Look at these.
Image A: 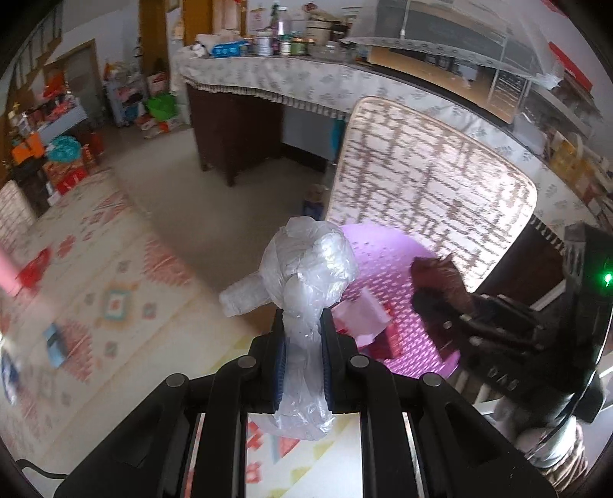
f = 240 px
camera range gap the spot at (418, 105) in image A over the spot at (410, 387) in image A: 46 cm
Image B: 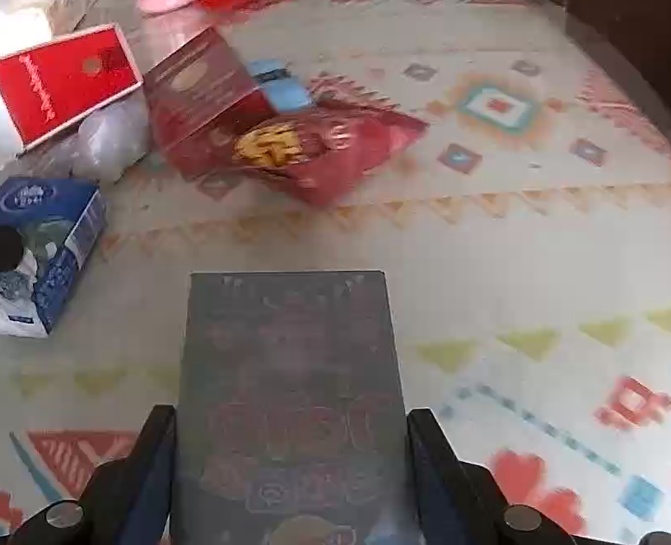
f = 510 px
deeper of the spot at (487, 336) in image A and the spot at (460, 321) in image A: the spot at (460, 321) in image A
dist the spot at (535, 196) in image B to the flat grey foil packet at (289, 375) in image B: 15 cm
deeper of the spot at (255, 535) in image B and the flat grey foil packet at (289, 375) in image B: the flat grey foil packet at (289, 375) in image B
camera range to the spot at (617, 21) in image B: 116 cm
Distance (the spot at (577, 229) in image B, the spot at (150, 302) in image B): 18 cm
